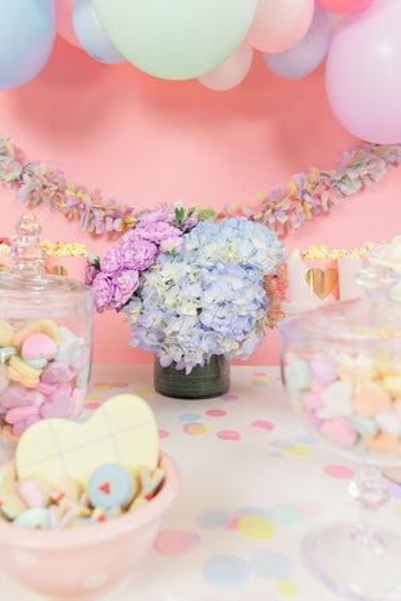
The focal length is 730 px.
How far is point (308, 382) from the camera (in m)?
0.684
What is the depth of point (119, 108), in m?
1.301
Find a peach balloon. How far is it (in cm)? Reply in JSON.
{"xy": [230, 70], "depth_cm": 114.6}
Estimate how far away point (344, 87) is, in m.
1.073
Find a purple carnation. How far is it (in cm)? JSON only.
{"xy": [157, 231], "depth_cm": 102.1}
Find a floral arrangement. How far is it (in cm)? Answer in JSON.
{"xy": [190, 283], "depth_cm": 98.2}
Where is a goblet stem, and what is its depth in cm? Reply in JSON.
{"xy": [369, 504], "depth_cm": 70.4}
